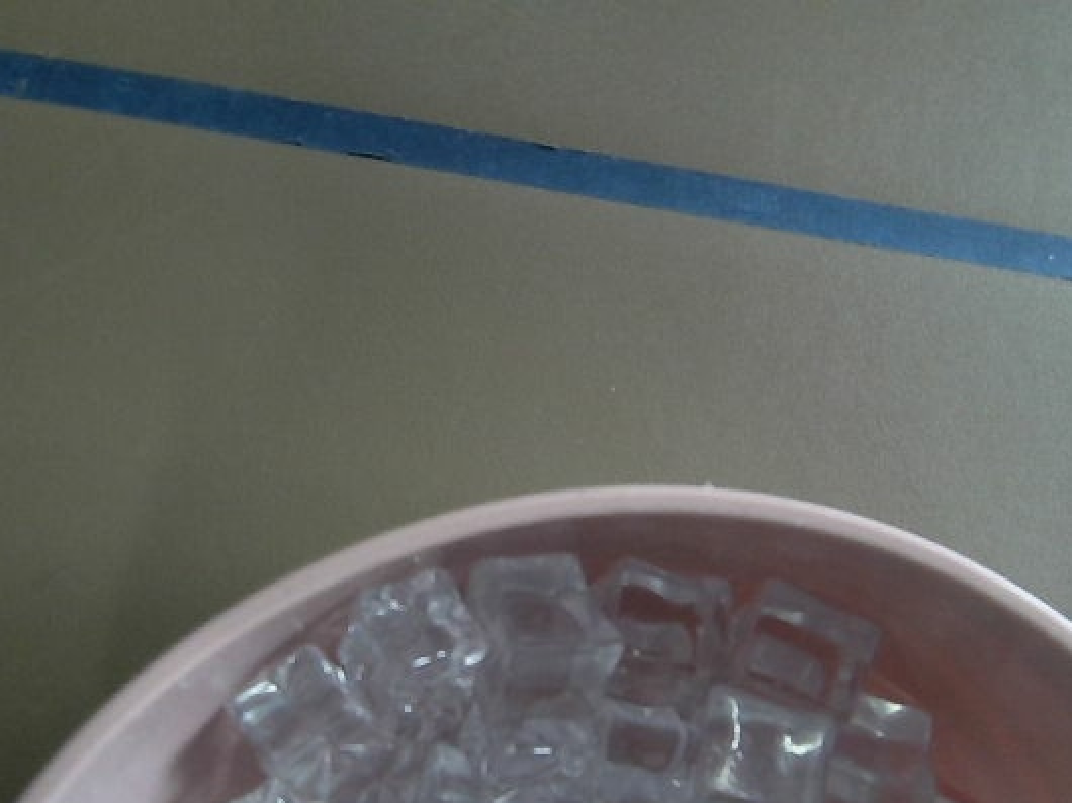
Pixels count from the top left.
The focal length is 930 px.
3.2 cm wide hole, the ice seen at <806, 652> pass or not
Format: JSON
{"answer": true}
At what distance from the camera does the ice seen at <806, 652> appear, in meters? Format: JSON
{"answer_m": 0.175}
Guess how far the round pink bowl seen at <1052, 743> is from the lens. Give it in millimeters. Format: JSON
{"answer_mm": 155}
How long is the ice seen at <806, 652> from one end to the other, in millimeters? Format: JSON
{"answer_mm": 26}
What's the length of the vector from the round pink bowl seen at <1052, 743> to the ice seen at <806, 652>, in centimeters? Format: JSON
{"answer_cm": 4.2}
